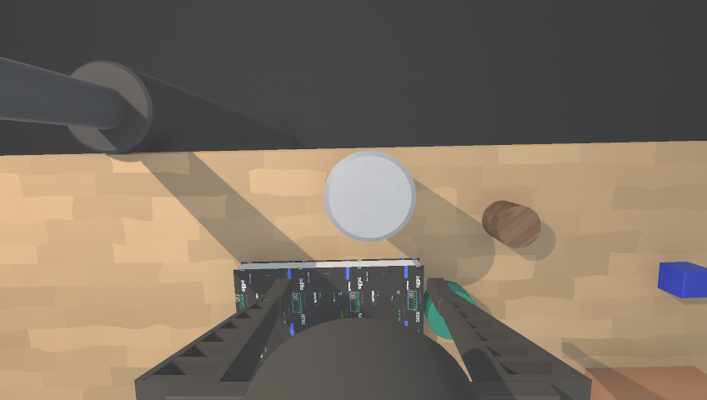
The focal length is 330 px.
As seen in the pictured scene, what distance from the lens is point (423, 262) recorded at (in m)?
0.360

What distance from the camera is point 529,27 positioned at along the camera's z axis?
1.010 meters

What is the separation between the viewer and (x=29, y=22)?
1.009 m

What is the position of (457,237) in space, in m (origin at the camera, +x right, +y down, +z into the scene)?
(0.114, 0.042, 0.357)

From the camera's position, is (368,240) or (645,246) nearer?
(368,240)

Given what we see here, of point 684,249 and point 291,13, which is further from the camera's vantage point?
point 291,13

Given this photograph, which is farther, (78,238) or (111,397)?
(111,397)

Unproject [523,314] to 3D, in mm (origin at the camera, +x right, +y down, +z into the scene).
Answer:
(192, 130, 368)

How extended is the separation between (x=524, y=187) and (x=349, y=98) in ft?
2.562

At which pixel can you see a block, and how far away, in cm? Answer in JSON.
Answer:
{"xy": [683, 279], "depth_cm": 33.4}

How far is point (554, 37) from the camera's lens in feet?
3.327

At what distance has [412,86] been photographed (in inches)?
40.70

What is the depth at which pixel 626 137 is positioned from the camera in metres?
1.055

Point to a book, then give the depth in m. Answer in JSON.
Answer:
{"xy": [335, 292], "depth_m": 0.339}

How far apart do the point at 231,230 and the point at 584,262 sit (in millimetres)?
390

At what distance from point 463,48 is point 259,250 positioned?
3.142 ft

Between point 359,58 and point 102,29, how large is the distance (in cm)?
80.5

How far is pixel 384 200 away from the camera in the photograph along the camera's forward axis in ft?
0.748

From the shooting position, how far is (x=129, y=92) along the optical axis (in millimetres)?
317

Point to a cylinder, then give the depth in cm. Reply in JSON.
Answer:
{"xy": [511, 223], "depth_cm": 31.5}

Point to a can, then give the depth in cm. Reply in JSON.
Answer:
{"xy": [369, 196], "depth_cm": 22.8}
